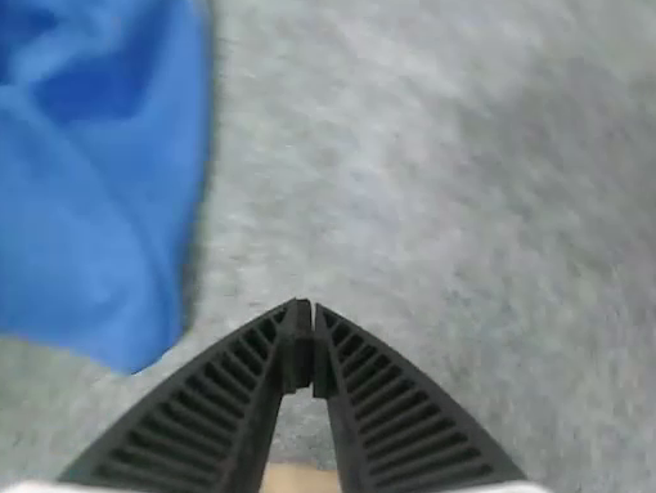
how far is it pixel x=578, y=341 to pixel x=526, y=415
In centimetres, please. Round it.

4 cm

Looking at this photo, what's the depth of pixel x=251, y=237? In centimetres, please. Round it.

25 cm

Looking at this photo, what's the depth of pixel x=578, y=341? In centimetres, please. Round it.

25 cm

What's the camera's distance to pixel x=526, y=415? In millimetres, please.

258 mm

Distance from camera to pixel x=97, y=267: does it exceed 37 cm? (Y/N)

N

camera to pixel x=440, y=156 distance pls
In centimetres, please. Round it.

24 cm

